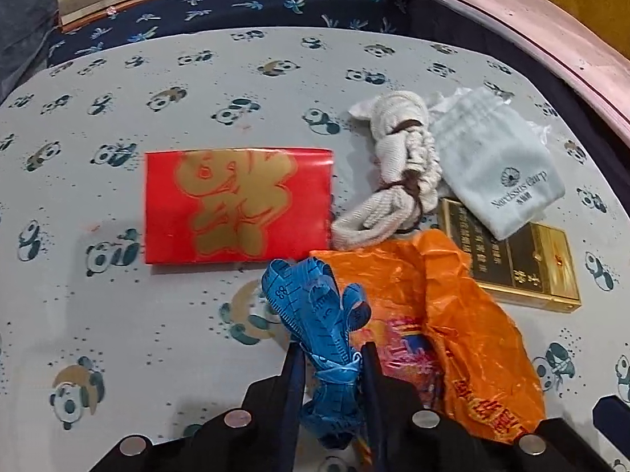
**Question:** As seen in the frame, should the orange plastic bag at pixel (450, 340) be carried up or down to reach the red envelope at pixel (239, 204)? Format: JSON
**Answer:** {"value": "up"}

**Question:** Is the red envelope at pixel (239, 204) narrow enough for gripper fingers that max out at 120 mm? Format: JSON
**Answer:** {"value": true}

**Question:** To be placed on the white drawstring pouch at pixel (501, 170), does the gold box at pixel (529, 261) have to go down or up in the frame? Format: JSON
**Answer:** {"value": "up"}

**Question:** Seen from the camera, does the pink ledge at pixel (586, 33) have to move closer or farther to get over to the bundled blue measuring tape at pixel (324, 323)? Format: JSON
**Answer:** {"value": "closer"}

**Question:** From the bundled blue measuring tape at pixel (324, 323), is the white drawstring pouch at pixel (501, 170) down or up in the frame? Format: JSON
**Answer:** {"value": "up"}

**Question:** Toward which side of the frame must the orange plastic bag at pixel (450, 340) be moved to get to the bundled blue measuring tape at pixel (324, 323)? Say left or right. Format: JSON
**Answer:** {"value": "left"}

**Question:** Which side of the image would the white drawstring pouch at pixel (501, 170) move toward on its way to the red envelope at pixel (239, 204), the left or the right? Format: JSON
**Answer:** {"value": "left"}

